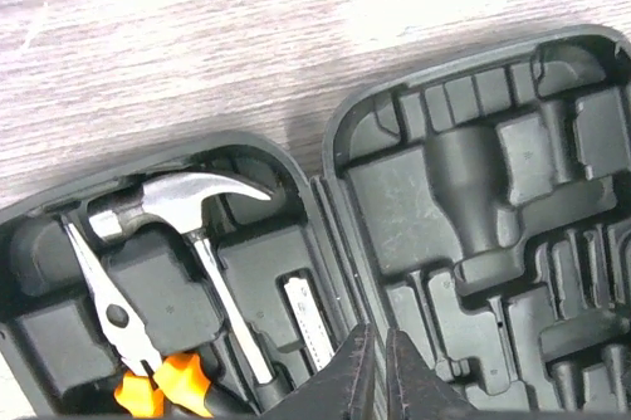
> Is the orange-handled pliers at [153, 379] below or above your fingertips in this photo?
In the photo, the orange-handled pliers at [153, 379] is below the fingertips.
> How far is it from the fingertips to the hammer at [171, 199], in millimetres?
The fingertips are 113 mm from the hammer at [171, 199].
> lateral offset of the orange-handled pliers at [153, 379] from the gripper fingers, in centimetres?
I'd say 10.7 cm left.
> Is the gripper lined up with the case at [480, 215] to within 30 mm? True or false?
false
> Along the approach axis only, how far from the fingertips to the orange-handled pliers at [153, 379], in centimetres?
Roughly 2.9 cm.
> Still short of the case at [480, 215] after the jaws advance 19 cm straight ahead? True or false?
false
